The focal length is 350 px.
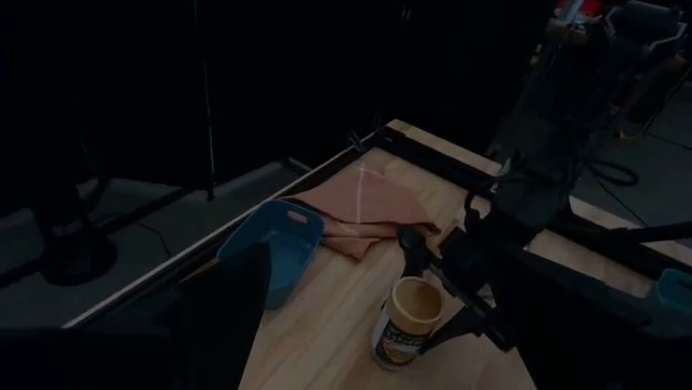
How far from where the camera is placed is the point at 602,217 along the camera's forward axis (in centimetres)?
78.1

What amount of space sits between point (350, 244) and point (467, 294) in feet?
0.665

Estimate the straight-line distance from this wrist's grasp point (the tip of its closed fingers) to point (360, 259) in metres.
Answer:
0.451

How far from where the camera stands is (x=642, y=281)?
638 mm

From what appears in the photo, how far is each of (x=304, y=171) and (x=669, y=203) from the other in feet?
8.812

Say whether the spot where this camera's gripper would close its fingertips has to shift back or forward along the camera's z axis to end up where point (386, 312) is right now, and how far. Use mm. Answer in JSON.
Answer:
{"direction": "forward", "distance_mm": 274}

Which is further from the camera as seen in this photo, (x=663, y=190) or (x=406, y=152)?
(x=663, y=190)

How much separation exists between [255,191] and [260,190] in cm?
2.6

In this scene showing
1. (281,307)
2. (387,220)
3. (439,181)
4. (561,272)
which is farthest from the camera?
(439,181)

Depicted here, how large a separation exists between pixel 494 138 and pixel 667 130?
3.773m

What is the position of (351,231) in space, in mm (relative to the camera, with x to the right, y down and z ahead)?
(6, 54, 578)

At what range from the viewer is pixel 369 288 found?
516 millimetres

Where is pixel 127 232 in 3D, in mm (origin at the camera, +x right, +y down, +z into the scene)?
(-1000, 155, 1571)

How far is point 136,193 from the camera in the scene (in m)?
1.758

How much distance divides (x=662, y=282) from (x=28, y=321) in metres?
1.770

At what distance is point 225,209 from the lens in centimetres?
179.4

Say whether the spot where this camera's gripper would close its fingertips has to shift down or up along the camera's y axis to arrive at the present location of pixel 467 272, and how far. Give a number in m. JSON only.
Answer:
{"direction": "down", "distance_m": 0.057}

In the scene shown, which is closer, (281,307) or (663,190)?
(281,307)

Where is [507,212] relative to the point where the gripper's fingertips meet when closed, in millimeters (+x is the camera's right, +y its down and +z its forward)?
(153, -4, 248)

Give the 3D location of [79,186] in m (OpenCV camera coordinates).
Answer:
(-1.313, -0.055, 1.693)

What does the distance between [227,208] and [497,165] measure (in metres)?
1.360

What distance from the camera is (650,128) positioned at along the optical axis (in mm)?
3672

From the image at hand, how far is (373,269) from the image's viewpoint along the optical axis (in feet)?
1.790

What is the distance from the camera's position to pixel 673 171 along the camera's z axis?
3.021m

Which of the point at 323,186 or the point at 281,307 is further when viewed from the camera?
the point at 323,186

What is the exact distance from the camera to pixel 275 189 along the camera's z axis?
1.998 m

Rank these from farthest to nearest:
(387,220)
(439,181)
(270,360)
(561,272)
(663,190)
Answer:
(663,190) > (439,181) > (387,220) > (270,360) > (561,272)
